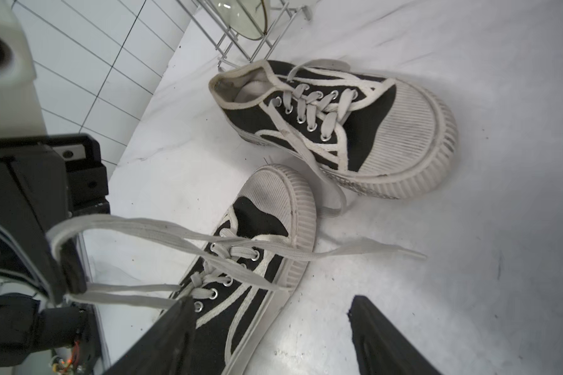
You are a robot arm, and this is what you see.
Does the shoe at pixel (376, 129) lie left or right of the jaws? Right.
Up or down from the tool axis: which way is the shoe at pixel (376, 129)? Up.
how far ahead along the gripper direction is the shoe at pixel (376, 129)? Approx. 101 mm.
